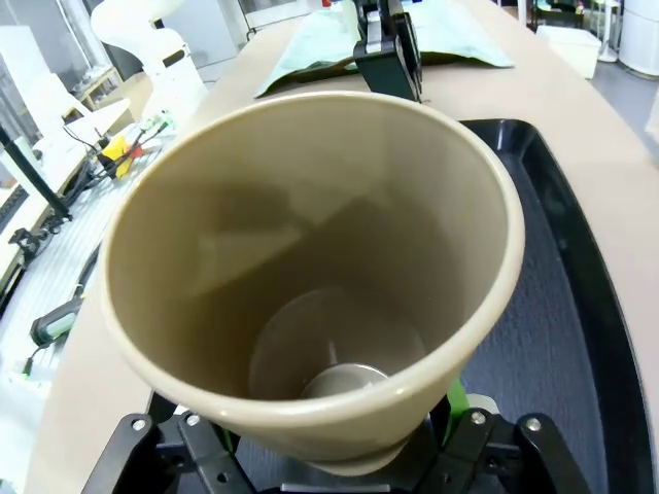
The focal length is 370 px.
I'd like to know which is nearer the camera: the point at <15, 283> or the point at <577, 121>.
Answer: The point at <577, 121>, by the look of it.
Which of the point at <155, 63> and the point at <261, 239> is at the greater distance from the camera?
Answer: My answer is the point at <155, 63>.
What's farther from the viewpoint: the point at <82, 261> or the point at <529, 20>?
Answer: Farther: the point at <529, 20>
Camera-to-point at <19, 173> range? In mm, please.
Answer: Estimated at 687 millimeters.
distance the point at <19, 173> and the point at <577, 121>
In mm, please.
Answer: 1126 millimeters or so.
